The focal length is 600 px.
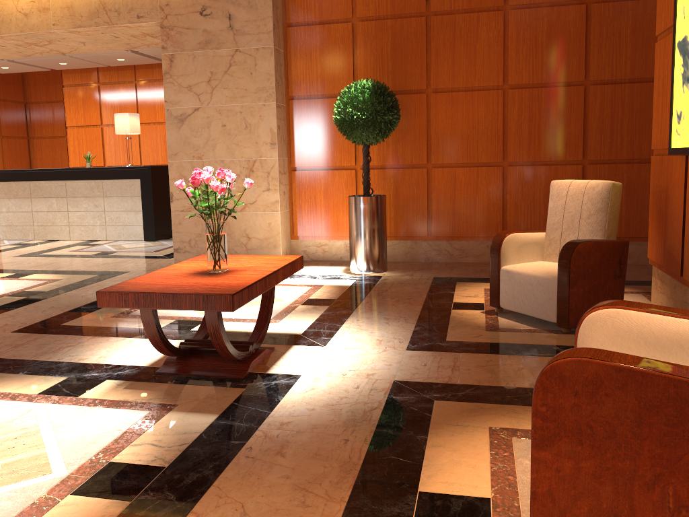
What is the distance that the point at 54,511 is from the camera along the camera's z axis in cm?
199

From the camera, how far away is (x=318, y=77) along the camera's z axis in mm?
6662

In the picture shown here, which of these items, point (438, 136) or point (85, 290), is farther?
point (438, 136)

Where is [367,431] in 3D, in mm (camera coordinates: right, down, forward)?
(98, 835, 2526)

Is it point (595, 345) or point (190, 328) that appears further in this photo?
point (190, 328)

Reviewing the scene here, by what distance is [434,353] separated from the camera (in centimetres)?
353

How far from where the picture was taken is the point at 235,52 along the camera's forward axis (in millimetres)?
6507

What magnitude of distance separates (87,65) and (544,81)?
8040mm

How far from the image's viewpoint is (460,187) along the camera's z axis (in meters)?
6.47

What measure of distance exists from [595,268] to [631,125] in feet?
9.30

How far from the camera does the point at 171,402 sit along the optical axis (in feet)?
9.47

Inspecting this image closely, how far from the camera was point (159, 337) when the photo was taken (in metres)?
3.12

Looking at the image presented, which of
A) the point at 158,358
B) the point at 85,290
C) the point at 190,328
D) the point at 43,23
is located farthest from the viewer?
the point at 43,23

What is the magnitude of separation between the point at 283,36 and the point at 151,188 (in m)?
3.54

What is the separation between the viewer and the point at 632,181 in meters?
6.09

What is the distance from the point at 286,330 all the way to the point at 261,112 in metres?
3.20

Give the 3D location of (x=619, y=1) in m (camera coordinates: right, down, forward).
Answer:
(2.72, -2.31, 5.91)

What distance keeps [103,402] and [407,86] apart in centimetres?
468

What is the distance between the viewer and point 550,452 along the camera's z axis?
66.5 inches

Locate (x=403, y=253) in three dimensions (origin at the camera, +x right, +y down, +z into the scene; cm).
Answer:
(67, 21, 674)

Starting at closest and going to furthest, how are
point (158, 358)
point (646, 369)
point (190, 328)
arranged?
point (646, 369) < point (158, 358) < point (190, 328)

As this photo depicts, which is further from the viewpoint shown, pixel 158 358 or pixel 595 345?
pixel 158 358

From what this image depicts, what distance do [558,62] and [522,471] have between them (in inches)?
196
